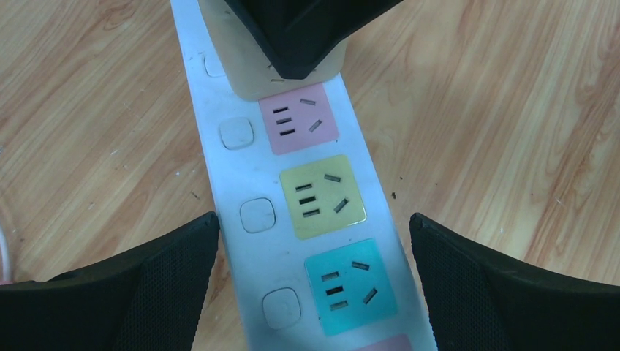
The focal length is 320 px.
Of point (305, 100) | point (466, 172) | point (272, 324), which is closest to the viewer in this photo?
point (272, 324)

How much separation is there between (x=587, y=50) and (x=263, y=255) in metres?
0.245

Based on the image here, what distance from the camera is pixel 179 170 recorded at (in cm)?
18.1

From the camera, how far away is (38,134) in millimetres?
185

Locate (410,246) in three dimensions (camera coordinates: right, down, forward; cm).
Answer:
(5.2, 3.7, 17.2)

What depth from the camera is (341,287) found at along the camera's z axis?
0.137 meters

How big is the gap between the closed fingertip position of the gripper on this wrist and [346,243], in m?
0.020

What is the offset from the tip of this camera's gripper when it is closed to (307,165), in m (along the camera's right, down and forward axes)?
(-0.003, -0.025, 0.002)

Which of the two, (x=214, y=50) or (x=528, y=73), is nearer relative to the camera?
(x=214, y=50)

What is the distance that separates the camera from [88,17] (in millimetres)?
206

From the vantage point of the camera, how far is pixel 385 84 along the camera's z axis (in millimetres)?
197

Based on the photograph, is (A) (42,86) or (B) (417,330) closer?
(B) (417,330)

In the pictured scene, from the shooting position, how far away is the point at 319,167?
0.495 ft

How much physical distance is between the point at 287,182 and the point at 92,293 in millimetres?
93

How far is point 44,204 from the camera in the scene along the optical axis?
0.174m

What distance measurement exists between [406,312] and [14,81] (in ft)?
0.853

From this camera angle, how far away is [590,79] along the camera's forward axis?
201 millimetres

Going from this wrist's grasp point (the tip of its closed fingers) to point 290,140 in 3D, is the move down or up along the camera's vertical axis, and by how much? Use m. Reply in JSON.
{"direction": "up", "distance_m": 0.037}

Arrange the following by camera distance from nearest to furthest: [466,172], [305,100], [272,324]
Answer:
[272,324] < [305,100] < [466,172]

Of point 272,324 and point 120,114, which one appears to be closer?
point 272,324

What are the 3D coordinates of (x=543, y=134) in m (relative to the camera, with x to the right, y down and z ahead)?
(0.139, -0.027, 0.190)

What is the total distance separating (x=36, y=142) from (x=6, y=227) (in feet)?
0.162

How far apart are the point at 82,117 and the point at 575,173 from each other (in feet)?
0.971

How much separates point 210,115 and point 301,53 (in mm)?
63

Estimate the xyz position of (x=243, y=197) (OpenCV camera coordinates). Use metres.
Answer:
(-0.034, 0.009, 0.147)

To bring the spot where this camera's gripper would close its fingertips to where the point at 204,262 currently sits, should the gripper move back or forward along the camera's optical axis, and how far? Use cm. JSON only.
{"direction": "back", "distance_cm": 2.1}

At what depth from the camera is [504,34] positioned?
0.208 meters
